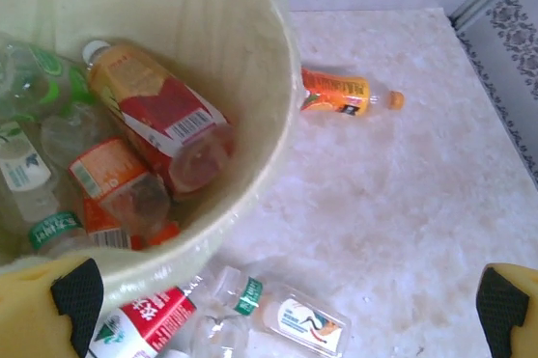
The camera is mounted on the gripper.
**For a straight-on approach to the red label at (x=158, y=316), what lateral and vertical repositioning does the gripper need first?
Options: right: 127 mm, up: 246 mm | right: 127 mm, down: 246 mm | left: 127 mm, down: 246 mm | left: 127 mm, up: 246 mm**
left: 127 mm, down: 246 mm

**Which side of the fingers is the bottle at (x=178, y=131) on, and how far over?
Options: right: 86 mm | left: 86 mm**
left: 86 mm

**Approach-axis distance from fingertips to the red label at (x=158, y=316), please.
Options: 22 mm | 187 mm | 45 mm | 92 mm**
187 mm

**In the direction the gripper is pointing, how far off is the bottle at (x=178, y=131)?
Options: 355 mm | 198 mm**
198 mm

